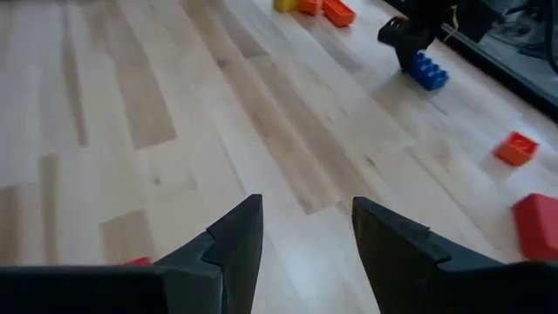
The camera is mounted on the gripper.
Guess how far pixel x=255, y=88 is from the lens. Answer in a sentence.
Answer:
The picture puts pixel x=255, y=88 at a depth of 38.7 cm.
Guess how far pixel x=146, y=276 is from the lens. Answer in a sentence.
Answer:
The picture puts pixel x=146, y=276 at a depth of 3.5 cm.
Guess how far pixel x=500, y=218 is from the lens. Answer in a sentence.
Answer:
The picture puts pixel x=500, y=218 at a depth of 29.8 cm.
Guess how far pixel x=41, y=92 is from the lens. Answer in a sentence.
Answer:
The picture puts pixel x=41, y=92 at a depth of 34.5 cm.
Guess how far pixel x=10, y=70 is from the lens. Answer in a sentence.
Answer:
The picture puts pixel x=10, y=70 at a depth of 36.3 cm.
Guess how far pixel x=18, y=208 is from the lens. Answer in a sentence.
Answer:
The picture puts pixel x=18, y=208 at a depth of 25.4 cm.
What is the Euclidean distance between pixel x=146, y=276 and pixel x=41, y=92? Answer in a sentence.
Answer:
A straight line from pixel x=146, y=276 to pixel x=41, y=92 would be 42.9 cm long.
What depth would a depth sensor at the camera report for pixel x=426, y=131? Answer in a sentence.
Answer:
Along the camera's viewing axis, pixel x=426, y=131 is 36.9 cm out.
